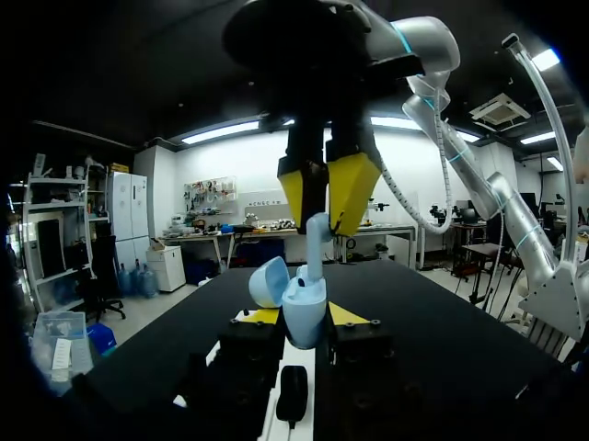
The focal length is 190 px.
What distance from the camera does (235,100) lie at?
2604 mm

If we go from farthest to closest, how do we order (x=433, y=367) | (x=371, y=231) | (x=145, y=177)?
(x=145, y=177) → (x=371, y=231) → (x=433, y=367)

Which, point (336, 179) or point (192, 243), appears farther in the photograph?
point (192, 243)

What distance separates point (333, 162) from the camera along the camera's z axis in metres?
0.09

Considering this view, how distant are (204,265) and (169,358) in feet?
9.07

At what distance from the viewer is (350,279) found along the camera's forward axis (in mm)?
569

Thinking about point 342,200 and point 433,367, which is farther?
point 433,367

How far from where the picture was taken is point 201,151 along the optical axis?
316.4cm

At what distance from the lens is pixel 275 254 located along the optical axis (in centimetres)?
288.9

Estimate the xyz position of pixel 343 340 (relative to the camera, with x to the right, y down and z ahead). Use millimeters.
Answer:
(14, 42, 66)

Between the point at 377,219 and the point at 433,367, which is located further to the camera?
the point at 377,219

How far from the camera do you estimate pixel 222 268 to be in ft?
8.64

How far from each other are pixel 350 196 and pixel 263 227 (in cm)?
292.0

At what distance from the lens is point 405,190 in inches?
119.31

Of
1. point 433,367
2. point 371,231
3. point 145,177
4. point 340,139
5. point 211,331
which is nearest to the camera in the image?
point 340,139

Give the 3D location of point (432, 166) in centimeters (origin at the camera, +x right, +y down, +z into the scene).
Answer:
(235.1, -123.0, 300.1)

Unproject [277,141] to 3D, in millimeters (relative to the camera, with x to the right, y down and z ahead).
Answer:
(-541, -1593, 3132)

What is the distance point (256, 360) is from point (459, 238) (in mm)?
3960

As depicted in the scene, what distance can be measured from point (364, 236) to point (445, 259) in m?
1.72

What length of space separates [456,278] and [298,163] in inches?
115.17

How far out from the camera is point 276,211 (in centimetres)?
314.0

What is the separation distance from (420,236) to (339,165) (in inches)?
128.26

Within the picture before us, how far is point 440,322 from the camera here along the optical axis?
27.1 cm
